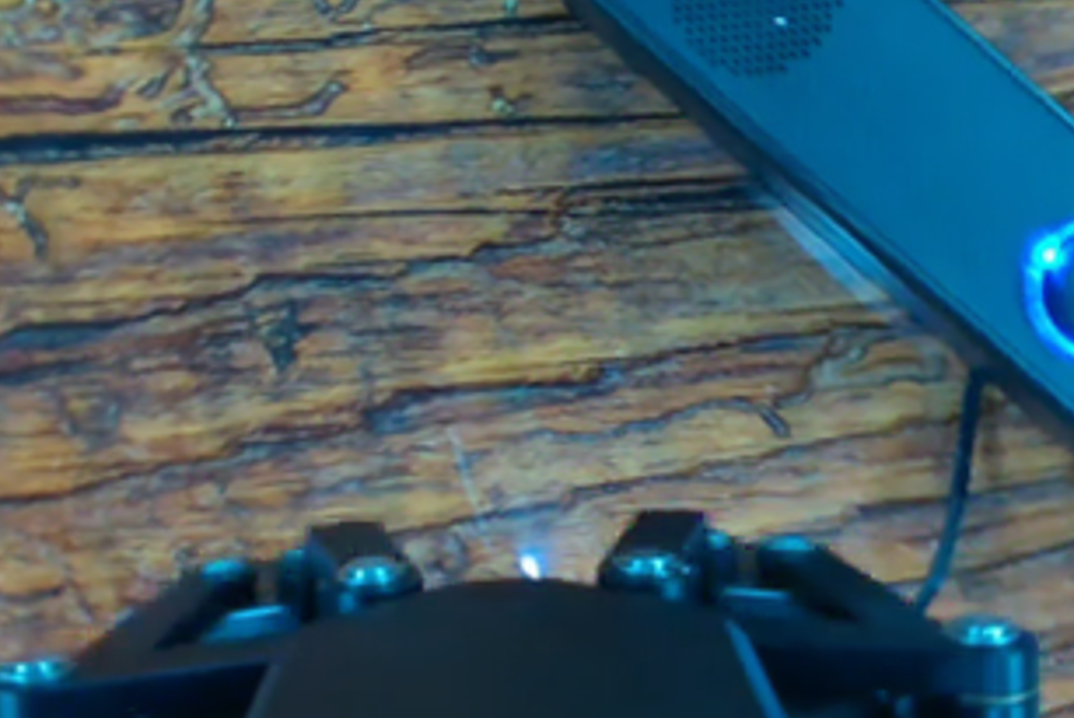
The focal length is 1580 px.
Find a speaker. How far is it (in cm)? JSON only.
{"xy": [963, 201], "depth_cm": 39.4}
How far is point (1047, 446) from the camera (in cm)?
45.0
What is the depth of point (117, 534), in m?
0.443
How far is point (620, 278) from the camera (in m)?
0.448
